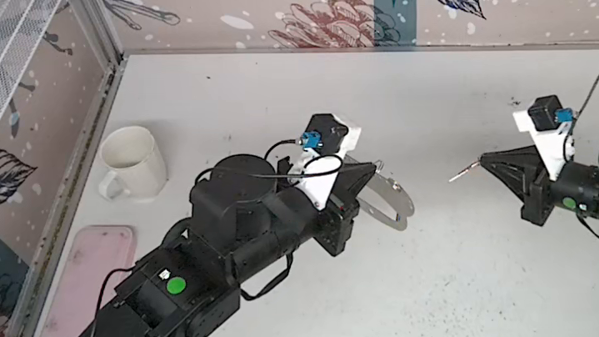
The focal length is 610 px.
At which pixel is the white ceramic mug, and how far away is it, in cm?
(134, 163), 94.0 cm
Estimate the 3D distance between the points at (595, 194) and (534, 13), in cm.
64.4
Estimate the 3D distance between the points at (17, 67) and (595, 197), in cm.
74.7
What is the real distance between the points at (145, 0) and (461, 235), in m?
0.77
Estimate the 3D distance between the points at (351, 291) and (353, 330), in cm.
5.7
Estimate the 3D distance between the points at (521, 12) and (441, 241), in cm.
52.2
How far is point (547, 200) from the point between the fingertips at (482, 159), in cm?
10.4
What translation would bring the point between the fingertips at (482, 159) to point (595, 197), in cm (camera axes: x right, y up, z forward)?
10.9, -3.3, -9.6
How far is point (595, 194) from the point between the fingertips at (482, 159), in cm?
15.2
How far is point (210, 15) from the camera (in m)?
1.25
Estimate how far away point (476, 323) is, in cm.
88.2
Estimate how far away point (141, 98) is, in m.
1.19
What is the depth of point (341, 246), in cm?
62.4
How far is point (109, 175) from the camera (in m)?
0.95
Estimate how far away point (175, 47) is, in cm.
129.7
